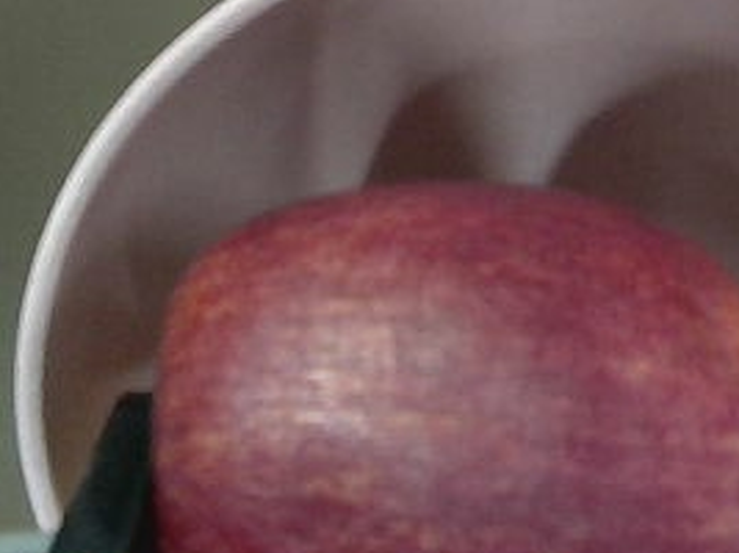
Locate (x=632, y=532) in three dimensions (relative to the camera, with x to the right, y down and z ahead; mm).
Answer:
(25, 24, 124)

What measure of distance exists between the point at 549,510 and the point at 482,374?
0.046 feet

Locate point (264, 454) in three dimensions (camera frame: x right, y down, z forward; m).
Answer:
(-0.010, 0.017, 0.126)

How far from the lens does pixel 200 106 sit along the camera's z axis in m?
0.18

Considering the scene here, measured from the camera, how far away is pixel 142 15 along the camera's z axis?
190 mm

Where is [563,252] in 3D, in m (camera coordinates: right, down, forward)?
(0.021, -0.003, 0.138)

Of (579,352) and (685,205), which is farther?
(685,205)

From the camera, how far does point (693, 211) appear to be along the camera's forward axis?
0.656 feet

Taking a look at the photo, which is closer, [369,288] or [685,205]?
[369,288]

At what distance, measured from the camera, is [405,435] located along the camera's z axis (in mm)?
125

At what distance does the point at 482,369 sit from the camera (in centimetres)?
12.8

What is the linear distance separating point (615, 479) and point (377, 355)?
0.03 meters

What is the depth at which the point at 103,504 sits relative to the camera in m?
0.13

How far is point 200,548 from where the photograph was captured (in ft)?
0.41

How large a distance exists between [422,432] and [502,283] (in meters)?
0.02

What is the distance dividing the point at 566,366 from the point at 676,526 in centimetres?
1.8

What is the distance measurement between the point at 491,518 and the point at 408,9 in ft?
0.27

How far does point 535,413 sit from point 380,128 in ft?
0.24

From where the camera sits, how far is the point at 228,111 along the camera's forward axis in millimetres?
185

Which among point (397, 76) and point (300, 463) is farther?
point (397, 76)

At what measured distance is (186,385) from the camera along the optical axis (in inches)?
5.28
